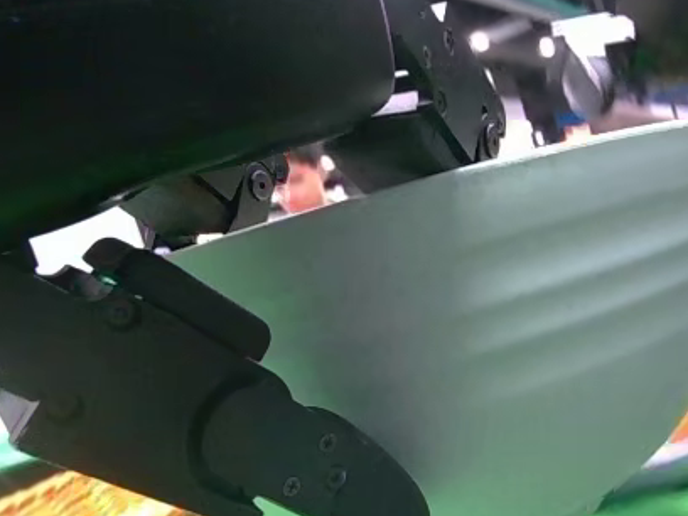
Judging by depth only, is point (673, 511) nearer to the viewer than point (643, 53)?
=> Yes.
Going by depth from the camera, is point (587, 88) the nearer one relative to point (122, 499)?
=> Yes.
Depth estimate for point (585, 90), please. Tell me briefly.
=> Along the camera's viewing axis, point (585, 90) is 35.3 cm out.
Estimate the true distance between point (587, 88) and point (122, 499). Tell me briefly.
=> The straight-line distance between point (587, 88) and point (122, 499) is 38.2 cm.
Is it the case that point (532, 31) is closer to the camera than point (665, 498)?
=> No.
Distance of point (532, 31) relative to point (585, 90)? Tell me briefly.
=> Point (532, 31) lies at a distance from point (585, 90) of about 566.4 cm.
